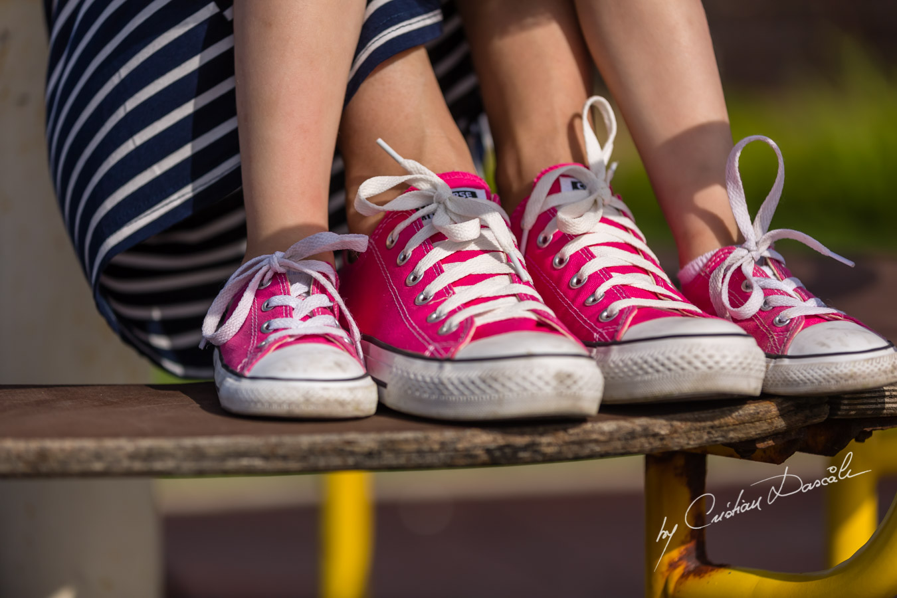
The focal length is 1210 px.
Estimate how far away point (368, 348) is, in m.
0.61
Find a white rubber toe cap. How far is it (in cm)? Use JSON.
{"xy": [520, 346], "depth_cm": 54.5}
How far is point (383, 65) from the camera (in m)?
0.68
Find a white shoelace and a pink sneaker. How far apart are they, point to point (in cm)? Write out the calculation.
White shoelace: at (595, 230), depth ≈ 65.9 cm
Pink sneaker: at (624, 290), depth ≈ 62.1 cm
Offset across the image ≈ 3.5 cm
Depth offset = 65.9 − 62.1 = 3.8 cm
Distance = √(offset across the image² + depth offset²) = √(3.5² + 3.8²) = 5.2 cm
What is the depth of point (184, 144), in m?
0.69
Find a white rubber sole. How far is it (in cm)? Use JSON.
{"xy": [487, 385], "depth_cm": 53.9}
